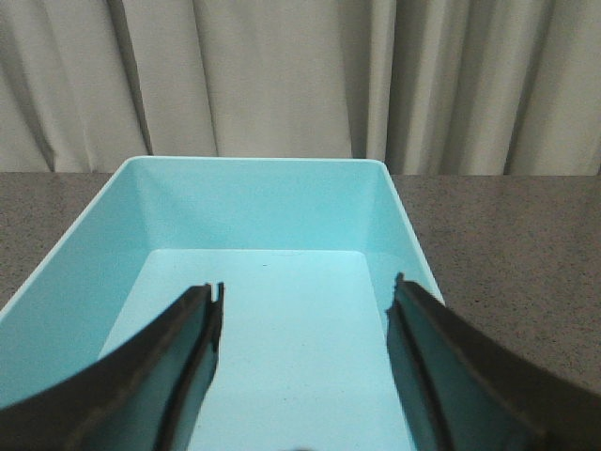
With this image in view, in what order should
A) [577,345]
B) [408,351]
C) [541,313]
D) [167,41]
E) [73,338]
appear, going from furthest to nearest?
[167,41] → [541,313] → [577,345] → [73,338] → [408,351]

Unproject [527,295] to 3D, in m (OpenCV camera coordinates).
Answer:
(0.207, 0.083, 0.425)

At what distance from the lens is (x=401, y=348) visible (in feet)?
0.349

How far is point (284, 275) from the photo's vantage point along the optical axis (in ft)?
1.434

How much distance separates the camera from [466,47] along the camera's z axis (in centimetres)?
62.1

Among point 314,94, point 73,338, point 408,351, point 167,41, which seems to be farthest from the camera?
point 314,94

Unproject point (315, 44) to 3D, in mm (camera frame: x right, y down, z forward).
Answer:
(18, -195, 564)

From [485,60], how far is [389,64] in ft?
0.438

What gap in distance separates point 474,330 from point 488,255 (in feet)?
1.398

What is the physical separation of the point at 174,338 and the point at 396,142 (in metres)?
0.614

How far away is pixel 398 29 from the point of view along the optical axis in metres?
0.594

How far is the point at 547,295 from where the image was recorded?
42.5 cm

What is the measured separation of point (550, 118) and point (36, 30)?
0.672 m

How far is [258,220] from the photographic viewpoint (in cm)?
45.7

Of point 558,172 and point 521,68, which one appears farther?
point 558,172

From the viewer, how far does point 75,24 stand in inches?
21.07

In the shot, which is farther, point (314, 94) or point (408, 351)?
point (314, 94)

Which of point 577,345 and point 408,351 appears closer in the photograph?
point 408,351

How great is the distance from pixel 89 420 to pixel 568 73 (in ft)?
2.275

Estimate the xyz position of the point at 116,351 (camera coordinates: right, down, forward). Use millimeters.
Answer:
(-32, 26, 82)

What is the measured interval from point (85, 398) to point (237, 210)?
0.386 m

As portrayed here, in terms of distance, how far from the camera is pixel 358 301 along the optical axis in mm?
406

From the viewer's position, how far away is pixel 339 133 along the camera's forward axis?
24.69 inches
